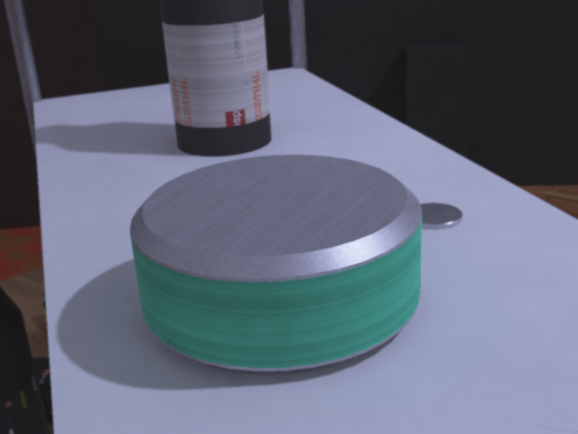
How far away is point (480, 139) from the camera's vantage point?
2.222 feet

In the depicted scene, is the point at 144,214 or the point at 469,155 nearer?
the point at 144,214

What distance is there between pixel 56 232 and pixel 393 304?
151 mm

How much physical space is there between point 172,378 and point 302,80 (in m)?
0.341

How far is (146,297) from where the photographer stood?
0.203m

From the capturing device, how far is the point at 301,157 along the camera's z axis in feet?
0.808

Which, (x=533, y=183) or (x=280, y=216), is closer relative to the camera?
(x=280, y=216)

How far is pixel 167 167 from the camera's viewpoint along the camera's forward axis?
35.2 cm

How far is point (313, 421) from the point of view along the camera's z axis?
6.91 inches

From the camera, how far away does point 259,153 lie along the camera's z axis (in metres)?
0.364

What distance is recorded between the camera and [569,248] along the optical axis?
251mm

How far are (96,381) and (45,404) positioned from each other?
0.470m

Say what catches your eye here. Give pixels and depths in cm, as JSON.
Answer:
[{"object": "coin", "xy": [440, 215], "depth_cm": 27.7}]

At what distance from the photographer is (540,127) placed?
66.8 centimetres

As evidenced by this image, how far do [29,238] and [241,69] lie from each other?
286.6cm

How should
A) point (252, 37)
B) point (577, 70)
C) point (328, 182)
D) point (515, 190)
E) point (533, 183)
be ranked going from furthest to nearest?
point (533, 183), point (577, 70), point (252, 37), point (515, 190), point (328, 182)

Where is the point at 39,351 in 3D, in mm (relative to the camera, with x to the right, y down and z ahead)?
(-252, 135, 740)

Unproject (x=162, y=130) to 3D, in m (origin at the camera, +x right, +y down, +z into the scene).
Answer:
(-0.071, -0.048, 0.410)
